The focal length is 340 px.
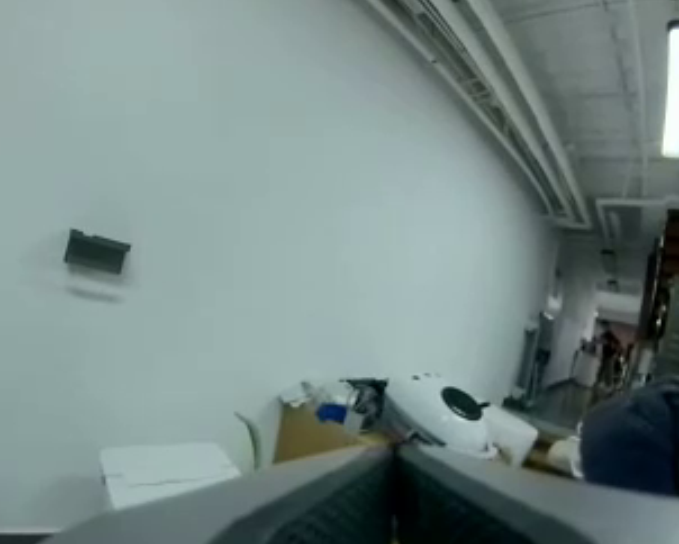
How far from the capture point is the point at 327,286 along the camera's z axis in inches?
60.95

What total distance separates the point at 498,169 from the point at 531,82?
90.3cm

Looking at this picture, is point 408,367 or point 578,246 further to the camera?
point 578,246

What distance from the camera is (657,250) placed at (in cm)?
333.7

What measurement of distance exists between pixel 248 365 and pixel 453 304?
5.008 feet

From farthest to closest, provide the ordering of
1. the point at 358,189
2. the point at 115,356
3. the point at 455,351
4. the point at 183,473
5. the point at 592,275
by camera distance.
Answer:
the point at 592,275, the point at 455,351, the point at 358,189, the point at 115,356, the point at 183,473

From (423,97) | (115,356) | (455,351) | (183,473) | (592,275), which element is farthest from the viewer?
(592,275)

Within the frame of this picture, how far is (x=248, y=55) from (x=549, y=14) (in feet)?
5.771

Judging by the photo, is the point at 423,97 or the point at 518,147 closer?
the point at 423,97

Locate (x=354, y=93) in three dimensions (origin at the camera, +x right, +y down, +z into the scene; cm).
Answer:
(5.5, -86.2, 152.2)

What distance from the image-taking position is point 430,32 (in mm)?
1767

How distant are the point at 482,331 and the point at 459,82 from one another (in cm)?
195.3

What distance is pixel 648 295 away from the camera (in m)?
3.387

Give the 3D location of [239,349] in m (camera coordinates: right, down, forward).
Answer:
(-0.398, 0.303, 1.306)

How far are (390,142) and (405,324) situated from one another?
104.4 centimetres

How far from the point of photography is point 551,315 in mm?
4015

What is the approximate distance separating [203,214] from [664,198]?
405.5cm

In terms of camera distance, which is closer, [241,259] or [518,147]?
[241,259]

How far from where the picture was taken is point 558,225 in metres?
4.015

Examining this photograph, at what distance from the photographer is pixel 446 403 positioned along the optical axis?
45.96 inches

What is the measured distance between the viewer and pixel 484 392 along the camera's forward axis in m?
2.881

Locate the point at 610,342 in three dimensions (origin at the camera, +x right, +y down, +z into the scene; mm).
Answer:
(3677, 970, 3685)

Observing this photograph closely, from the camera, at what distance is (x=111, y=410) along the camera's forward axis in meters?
1.013
